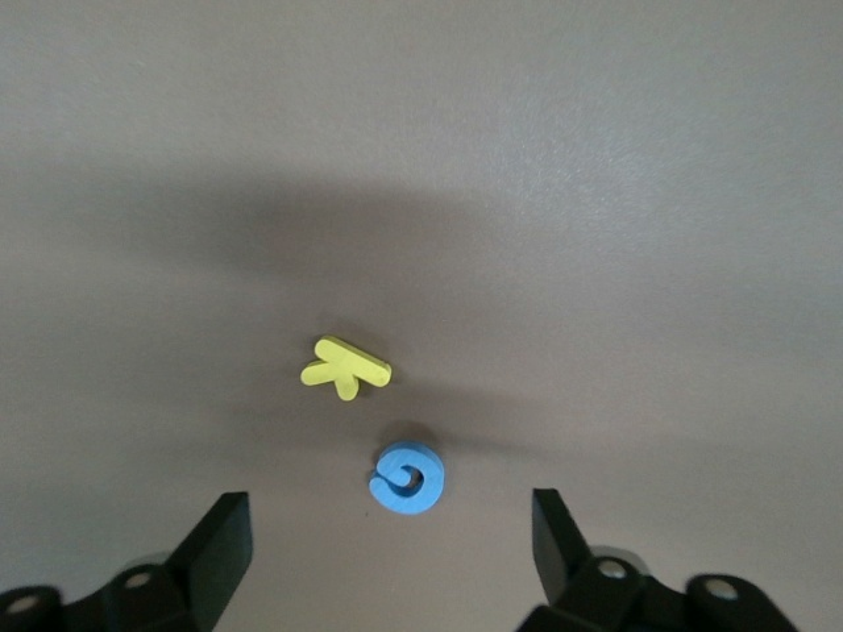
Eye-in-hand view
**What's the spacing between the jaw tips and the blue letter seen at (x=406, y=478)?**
5.9 cm.

